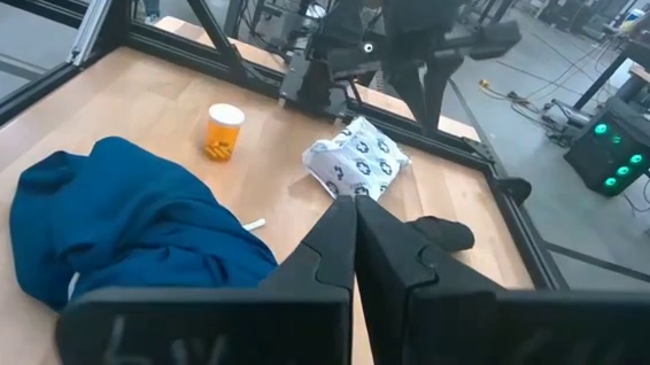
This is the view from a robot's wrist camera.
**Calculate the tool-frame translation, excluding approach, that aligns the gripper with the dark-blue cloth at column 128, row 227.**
Left by 152 mm, down by 97 mm

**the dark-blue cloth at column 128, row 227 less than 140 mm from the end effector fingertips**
Nope

